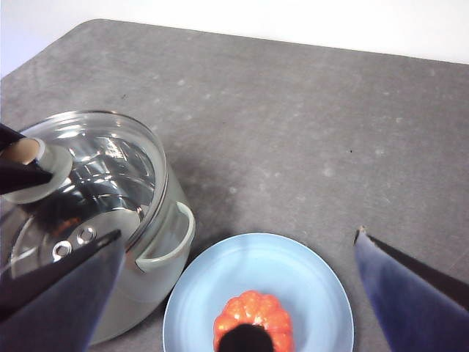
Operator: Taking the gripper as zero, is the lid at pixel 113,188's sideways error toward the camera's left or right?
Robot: Left.
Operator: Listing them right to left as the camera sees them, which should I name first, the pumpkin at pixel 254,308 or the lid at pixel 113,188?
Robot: The pumpkin.
